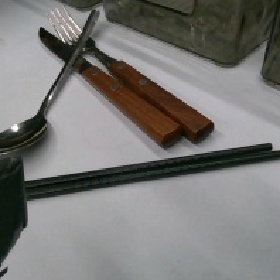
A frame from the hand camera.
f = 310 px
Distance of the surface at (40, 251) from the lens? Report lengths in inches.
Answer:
roughly 5.8 inches
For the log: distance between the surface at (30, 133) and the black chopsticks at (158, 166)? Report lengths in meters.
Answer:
roughly 0.083 meters
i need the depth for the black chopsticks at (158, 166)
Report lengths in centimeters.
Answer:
roughly 17.0 centimeters
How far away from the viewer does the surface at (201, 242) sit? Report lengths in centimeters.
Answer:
roughly 14.0 centimeters
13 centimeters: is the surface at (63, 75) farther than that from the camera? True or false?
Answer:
true
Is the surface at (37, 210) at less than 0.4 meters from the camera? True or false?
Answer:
true
